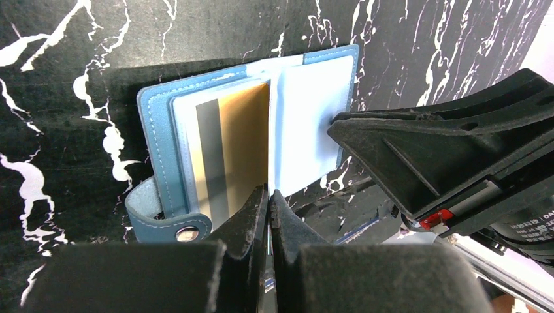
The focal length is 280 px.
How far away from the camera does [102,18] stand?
0.346ft

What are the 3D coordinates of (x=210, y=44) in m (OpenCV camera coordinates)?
(-0.030, -0.056, 0.136)

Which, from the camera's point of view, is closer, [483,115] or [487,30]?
[483,115]

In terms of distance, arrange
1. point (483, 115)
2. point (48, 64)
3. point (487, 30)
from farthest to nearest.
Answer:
point (487, 30), point (483, 115), point (48, 64)

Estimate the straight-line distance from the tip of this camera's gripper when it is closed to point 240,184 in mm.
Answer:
32

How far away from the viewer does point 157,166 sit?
135 millimetres

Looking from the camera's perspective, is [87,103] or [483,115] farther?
[483,115]

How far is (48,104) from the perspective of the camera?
106mm

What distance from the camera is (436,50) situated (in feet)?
0.933

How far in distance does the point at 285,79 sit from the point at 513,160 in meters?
0.127

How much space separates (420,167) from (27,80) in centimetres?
19.7

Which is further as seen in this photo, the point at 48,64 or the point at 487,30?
the point at 487,30

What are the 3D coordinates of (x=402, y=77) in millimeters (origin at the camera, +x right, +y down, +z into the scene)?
(124, -77, 266)

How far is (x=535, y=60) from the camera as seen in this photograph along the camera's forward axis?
53.2 cm

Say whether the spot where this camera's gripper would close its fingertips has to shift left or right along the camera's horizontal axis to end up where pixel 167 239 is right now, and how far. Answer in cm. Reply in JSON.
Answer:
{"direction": "left", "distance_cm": 4.7}

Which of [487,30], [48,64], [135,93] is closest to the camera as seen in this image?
[48,64]

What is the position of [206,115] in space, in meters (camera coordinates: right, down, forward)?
(-0.033, -0.022, 0.142)

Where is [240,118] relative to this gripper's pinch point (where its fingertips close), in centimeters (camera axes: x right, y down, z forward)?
(-1.5, -4.0, 0.7)

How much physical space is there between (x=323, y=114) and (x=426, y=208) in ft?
0.292

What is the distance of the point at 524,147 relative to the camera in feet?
0.455

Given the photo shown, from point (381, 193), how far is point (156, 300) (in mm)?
364

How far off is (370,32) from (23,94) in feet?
0.677

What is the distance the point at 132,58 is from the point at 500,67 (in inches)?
21.68

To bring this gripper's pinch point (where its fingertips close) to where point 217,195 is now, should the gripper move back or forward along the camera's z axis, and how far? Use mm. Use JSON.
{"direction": "forward", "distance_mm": 19}

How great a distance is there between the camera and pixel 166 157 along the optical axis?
5.41 inches

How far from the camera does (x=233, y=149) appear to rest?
16.2 cm

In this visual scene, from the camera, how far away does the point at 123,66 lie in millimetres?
117
